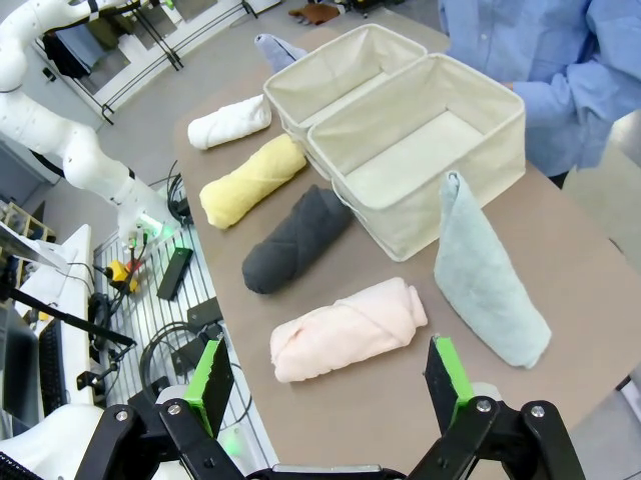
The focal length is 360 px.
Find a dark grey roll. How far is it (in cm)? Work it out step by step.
Location: (316, 220)
Edges: (251, 290), (337, 198)
Size in pixels = sqrt((337 - 251)^2 + (290 - 198)^2) = 126 px
Actual size: about 20.1 cm
Depth = focal length * actual size / size in pixels = 360 * 20.1 / 126 = 57.4 cm
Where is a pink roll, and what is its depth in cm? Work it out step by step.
Location: (373, 322)
Edges: (271, 359), (420, 303)
Size in pixels = sqrt((420 - 271)^2 + (359 - 303)^2) = 159 px
Actual size: about 21.3 cm
Depth = focal length * actual size / size in pixels = 360 * 21.3 / 159 = 48.2 cm
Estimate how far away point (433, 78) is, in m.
0.584
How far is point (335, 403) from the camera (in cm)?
48.4
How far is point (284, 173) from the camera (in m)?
0.689
